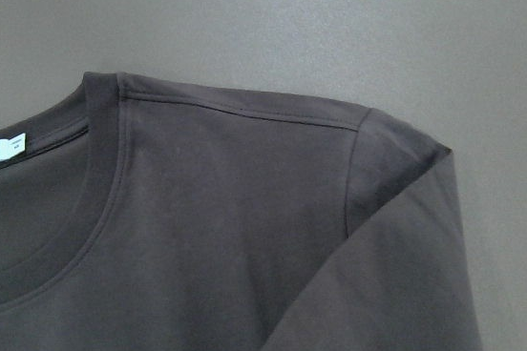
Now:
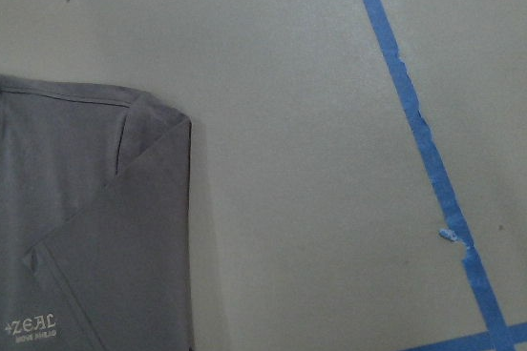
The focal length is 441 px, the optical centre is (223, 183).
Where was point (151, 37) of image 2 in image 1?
[372, 31]
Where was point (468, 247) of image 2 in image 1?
out of view
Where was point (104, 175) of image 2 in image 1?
[317, 231]
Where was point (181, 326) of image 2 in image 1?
out of view
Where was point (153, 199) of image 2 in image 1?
[412, 270]
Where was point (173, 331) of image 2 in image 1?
out of view
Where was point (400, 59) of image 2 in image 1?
out of view
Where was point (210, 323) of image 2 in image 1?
out of view
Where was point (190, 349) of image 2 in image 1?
out of view
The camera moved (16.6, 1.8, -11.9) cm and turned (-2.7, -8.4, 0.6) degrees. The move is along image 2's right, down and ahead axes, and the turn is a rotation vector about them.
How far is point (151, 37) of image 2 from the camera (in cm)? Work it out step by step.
Match in image 1: (372, 31)
Lens distortion: small
Corrected for the turn = (372, 31) rotated by (2.7, 8.4, -0.6) degrees = (450, -5)
Shift in x = 450 − 151 = 299 px
Pixels from centre = 450 − 223 = 227 px
Depth = (focal length × move right − pixels from centre × move ahead) ÷ shift = (441 × 16.6 − 227 × (-11.9)) ÷ 299 = (7320.6 − (-2701.3)) ÷ 299 = 10021.9 ÷ 299 = 33.5 cm
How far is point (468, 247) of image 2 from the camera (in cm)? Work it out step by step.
Match in image 1: out of view, so can't triangulate
Estimated depth ≈ 25.4 cm
